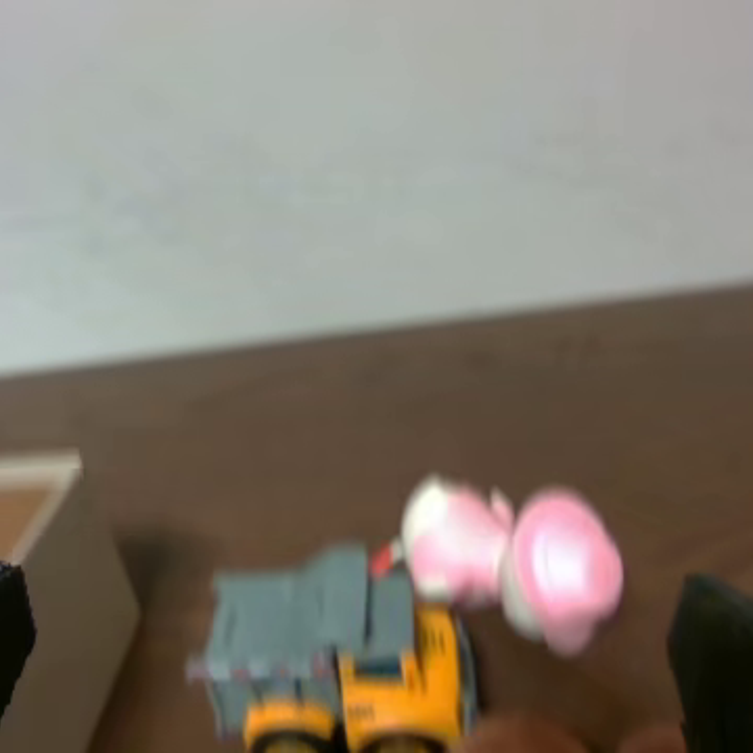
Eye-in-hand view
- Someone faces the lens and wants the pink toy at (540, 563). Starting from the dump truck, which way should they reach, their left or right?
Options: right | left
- left
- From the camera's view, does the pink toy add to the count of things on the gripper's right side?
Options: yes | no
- yes
